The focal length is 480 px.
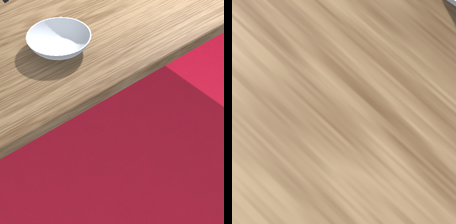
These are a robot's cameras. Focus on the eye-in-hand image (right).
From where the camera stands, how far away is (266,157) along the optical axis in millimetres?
180

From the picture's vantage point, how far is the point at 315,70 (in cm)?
19.0

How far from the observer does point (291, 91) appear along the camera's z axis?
18.7cm

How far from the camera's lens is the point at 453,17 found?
19.6 cm

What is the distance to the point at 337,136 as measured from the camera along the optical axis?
7.15 inches

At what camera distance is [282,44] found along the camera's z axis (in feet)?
0.634

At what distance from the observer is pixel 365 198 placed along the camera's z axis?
0.175 metres
